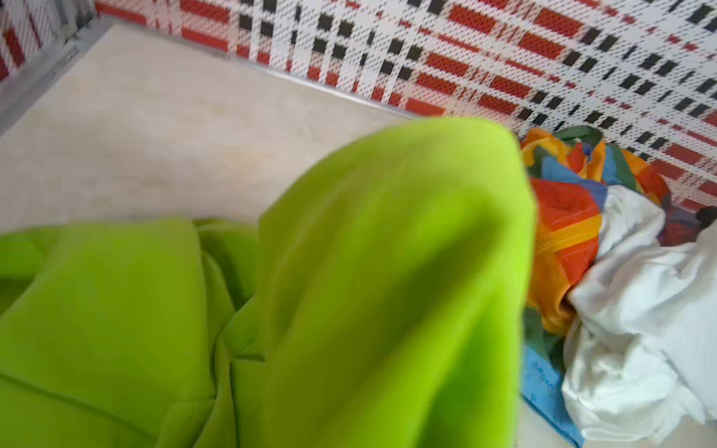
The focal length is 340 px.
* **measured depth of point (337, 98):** 20.0 inches.
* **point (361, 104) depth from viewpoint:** 20.4 inches.
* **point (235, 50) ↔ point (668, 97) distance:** 27.3 inches.
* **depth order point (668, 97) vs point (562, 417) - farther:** Point (668, 97).
